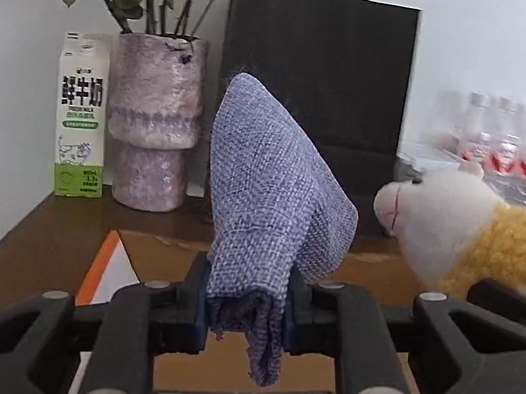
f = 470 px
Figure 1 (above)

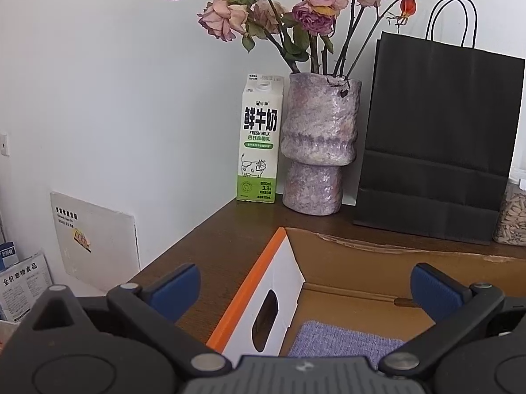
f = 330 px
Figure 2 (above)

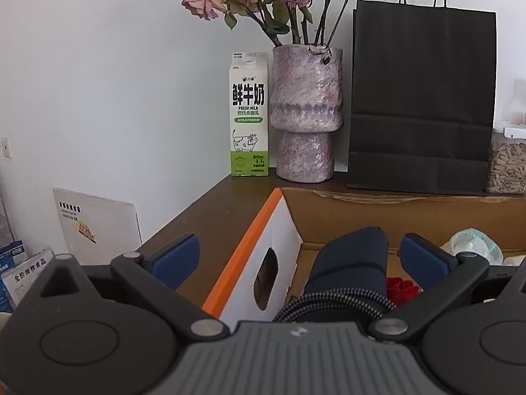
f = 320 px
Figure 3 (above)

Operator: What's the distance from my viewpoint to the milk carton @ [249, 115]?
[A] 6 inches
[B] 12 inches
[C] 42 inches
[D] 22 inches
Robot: D
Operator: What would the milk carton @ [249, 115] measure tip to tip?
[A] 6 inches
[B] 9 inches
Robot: B
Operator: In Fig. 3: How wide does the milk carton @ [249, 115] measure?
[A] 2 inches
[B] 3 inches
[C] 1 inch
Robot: B
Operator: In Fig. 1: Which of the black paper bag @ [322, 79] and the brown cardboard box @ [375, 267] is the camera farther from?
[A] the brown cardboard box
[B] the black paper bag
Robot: B
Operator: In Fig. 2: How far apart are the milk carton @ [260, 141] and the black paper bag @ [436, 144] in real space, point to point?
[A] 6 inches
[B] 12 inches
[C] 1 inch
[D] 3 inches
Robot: B
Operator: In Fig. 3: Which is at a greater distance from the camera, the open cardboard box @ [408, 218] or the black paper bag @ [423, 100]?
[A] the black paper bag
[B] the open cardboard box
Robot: A
